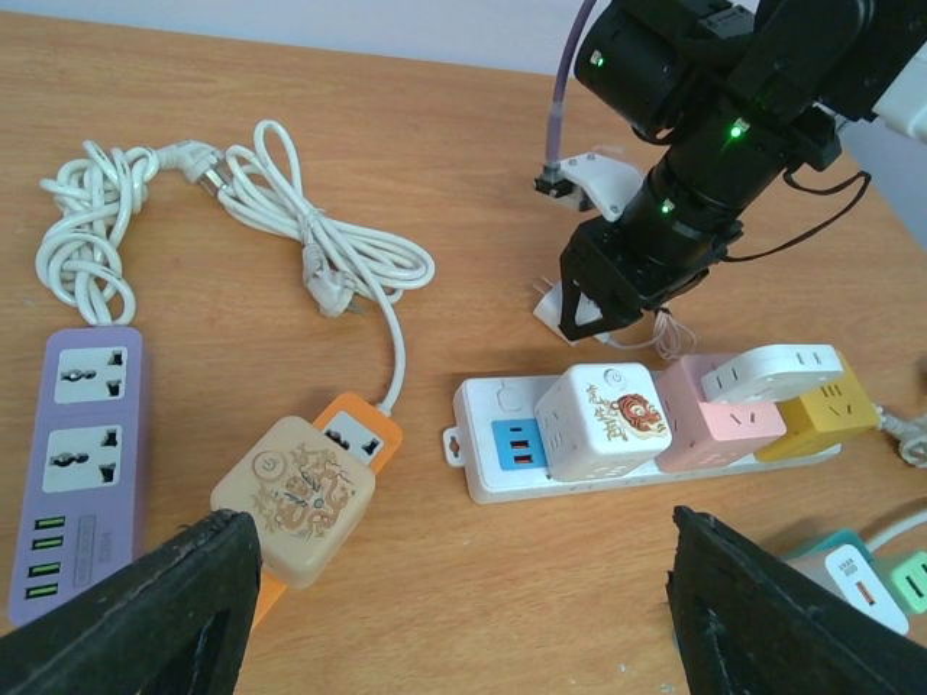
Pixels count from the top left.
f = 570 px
To be level with the plug at (832, 413), the gripper must still advance 24.5 centimeters.
Horizontally, the plug at (832, 413) is offset from the gripper to the right.
